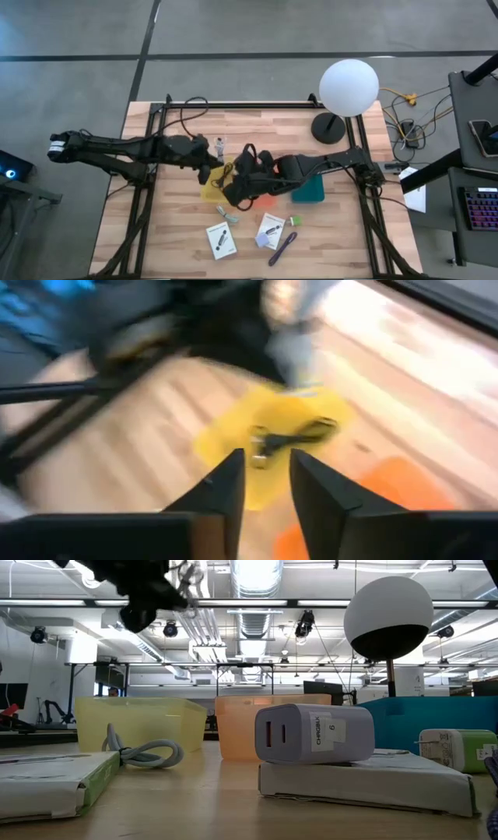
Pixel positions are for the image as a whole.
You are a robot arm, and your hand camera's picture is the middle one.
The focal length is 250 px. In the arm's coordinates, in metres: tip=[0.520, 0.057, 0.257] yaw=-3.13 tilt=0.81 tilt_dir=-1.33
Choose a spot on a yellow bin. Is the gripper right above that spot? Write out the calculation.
Yellow bin: pixel (265, 432)
Going straight down, the gripper lands at: (299, 511)
Error right in the image ≈ -0.044 m
Error up in the image ≈ 0.120 m
Image right, in the arm's axes = (cos(yaw), sin(yaw)) = (cos(-3.13), sin(-3.13)) = (-1.000, -0.012)
Image up, in the arm's axes = (-sin(yaw), cos(yaw)) = (0.012, -1.000)
Move = error right * image right + error up * image up = -0.044 * (-1.000, -0.012) + 0.120 * (0.012, -1.000) = (0.045, -0.119) m
New position = tip + move = (0.520, 0.057) + (0.045, -0.119) = (0.565, -0.062) m
Distance to move = sqrt(0.045^2 + (-0.119)^2) = 0.127 m
Lined up (within 0.02 m)? 0.127 >= 0.02, so no
